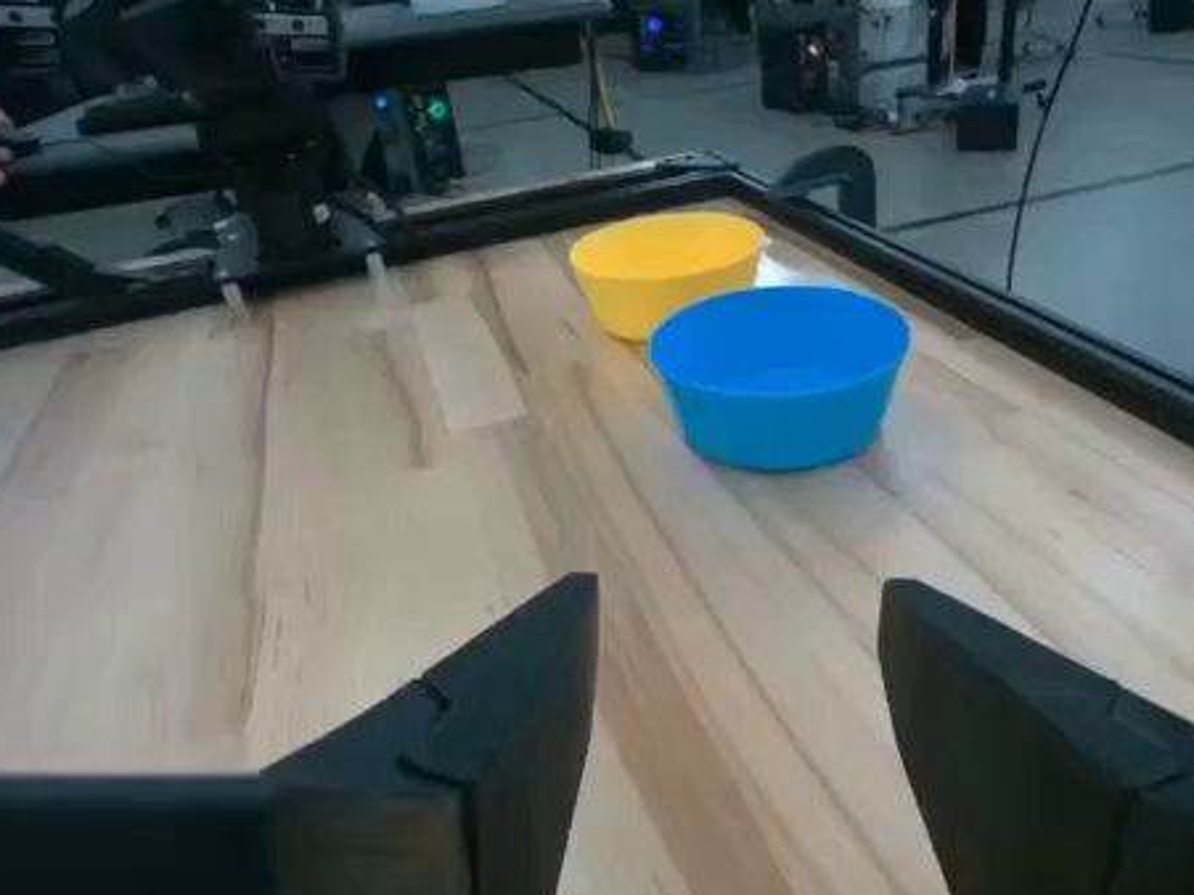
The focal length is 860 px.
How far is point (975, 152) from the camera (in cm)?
409.6
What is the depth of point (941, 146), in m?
4.239
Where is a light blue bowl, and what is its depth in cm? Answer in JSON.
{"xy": [779, 358], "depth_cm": 45.0}
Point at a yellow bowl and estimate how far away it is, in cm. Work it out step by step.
Location: (697, 244)
Edges: (590, 300), (749, 221)
Size in pixels = √((749 - 590)² + (300 - 221)²) = 178 px
True size ≈ 11.4 cm
Depth = focal length · true size / size in pixels = 860 · 11.4 / 178 = 55.1 cm
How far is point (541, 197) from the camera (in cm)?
78.6
